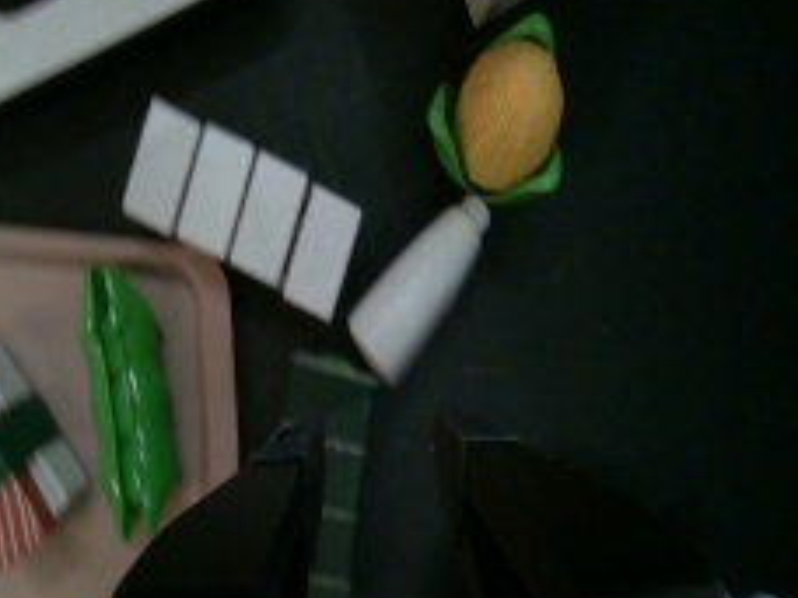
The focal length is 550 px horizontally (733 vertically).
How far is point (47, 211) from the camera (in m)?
0.27
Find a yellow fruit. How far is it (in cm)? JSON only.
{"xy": [509, 103], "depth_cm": 21.5}
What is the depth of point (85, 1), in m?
0.23
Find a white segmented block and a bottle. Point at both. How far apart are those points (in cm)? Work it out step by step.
White segmented block: pixel (327, 239), depth ≈ 23.3 cm
Bottle: pixel (407, 302), depth ≈ 23.2 cm
Difference across the image ≈ 3.9 cm
Depth difference = 23.3 - 23.2 = 0.1 cm
Straight-line distance = sqrt(difference across the image^2 + depth difference^2) = sqrt(3.9^2 + 0.1^2) = 3.9 cm
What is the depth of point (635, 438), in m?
0.28
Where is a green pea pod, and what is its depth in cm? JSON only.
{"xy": [120, 333], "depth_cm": 24.6}
